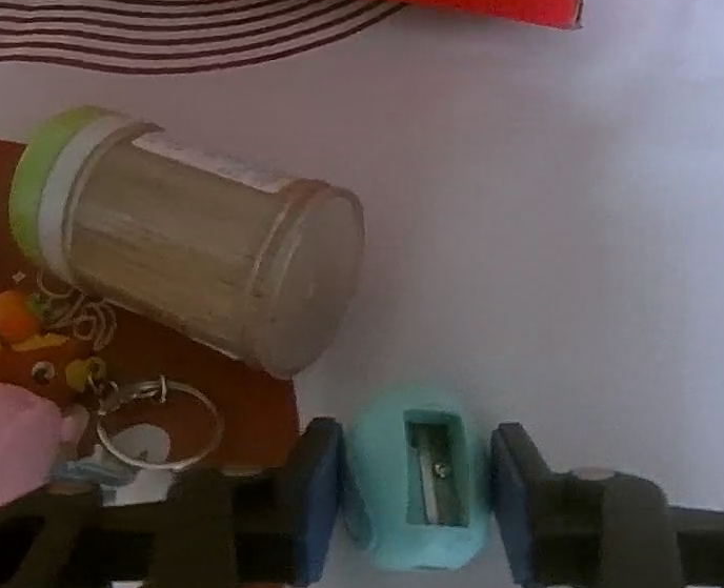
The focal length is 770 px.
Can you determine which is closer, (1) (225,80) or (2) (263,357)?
(2) (263,357)

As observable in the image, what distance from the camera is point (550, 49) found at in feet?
0.81

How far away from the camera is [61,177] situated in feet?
0.56

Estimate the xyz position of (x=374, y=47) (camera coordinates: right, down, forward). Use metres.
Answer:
(0.003, -0.082, 0.253)

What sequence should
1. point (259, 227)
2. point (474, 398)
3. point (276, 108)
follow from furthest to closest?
point (276, 108)
point (474, 398)
point (259, 227)

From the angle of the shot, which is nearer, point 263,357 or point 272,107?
point 263,357

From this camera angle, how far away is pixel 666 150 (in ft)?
0.73

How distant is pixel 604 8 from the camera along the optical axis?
0.846 feet

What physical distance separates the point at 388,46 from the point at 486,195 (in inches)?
2.79

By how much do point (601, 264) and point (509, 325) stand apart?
1.25 inches

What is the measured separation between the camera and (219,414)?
0.18 m

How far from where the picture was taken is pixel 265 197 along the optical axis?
16.2cm

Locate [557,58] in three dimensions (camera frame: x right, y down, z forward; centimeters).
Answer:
(6.4, -7.8, 24.5)

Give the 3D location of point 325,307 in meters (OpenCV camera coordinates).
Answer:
(-0.008, 0.003, 0.178)

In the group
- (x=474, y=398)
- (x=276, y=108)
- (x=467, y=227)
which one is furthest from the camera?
(x=276, y=108)

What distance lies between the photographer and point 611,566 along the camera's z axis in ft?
0.24

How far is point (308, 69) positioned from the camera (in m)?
0.25

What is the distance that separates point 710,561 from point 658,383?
3.90 inches

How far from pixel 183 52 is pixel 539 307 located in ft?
0.50

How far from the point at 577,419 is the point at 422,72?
4.91 inches

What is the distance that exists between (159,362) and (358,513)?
79mm

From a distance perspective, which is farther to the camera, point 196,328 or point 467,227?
point 467,227

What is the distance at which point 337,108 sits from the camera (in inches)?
9.37
